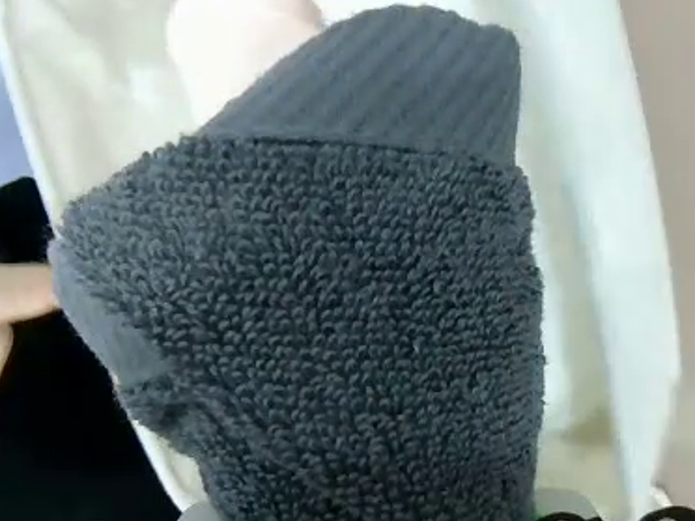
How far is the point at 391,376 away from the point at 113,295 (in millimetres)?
40

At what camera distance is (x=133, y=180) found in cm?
9.5

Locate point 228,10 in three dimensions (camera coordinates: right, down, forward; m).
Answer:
(-0.050, -0.104, 0.265)

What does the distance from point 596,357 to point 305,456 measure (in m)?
0.240

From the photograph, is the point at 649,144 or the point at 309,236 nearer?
the point at 309,236

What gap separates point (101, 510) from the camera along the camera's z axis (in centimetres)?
41.0

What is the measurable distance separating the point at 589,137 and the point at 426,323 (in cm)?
13.6

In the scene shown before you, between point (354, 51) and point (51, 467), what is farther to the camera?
point (51, 467)

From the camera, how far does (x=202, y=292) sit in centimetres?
8.9

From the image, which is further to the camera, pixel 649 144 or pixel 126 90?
pixel 126 90

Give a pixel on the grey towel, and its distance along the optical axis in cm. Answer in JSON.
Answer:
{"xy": [326, 368], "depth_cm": 9.0}

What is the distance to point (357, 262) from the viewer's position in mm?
90

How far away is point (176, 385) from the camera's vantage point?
88mm

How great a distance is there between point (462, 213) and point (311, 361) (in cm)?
2.9

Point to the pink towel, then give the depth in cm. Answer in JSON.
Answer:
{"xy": [241, 4], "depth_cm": 26.5}

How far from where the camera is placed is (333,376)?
9.0 cm

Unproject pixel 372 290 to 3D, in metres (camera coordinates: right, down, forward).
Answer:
(0.003, 0.004, 0.091)

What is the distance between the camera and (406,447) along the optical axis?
9.1cm

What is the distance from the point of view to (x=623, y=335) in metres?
0.209
